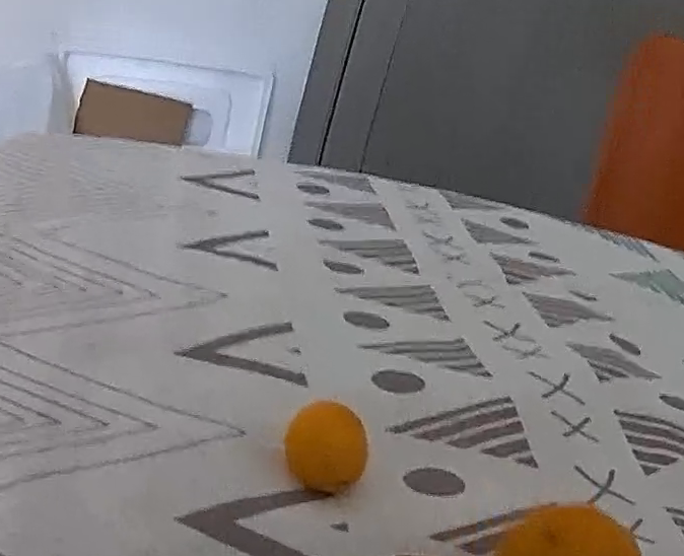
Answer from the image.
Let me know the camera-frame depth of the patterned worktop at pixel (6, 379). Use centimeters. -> 21.5
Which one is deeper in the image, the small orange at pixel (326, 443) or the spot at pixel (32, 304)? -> spot at pixel (32, 304)
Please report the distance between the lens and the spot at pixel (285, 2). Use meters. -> 1.550
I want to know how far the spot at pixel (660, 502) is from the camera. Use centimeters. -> 23.7
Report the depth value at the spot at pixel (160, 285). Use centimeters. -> 29.0
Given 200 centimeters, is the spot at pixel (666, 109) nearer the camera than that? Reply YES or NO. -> YES
